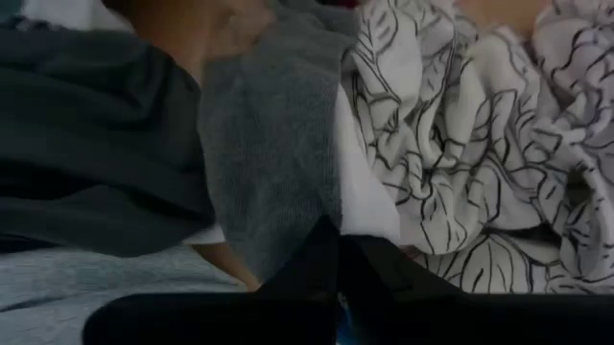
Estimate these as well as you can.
[request] Where along the depth axis is the point at 42,276, counting from the camera (mm)?
[reply] 133 millimetres.
[request] Depth to the white-grey patterned cloth seen at 460,144, please. (in mm)
[reply] 158 millimetres.
[request] How far does the point at 136,189 lie from the point of view of this shot (mm)?
[reply] 134 millimetres.
